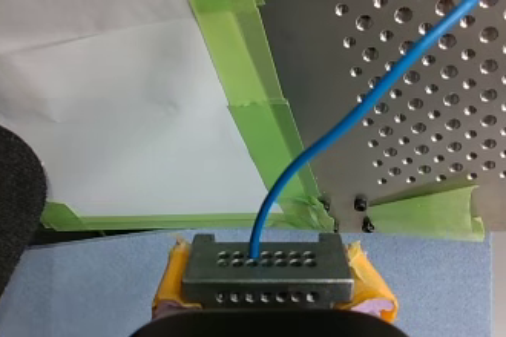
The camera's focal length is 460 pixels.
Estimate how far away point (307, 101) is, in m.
0.303
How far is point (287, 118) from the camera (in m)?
0.318
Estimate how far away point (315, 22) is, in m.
0.256
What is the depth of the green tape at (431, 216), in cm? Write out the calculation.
Real size: about 7.6 cm
Opposite edges: (379, 232), (470, 214)
Size in pixels = sqrt((470 - 379)^2 + (232 - 214)^2) = 93 px
Distance = focal length * real size / size in pixels = 460 * 7.6 / 93 = 37.6 cm
